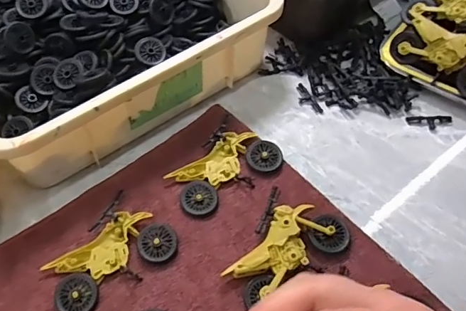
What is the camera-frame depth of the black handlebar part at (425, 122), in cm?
48.8
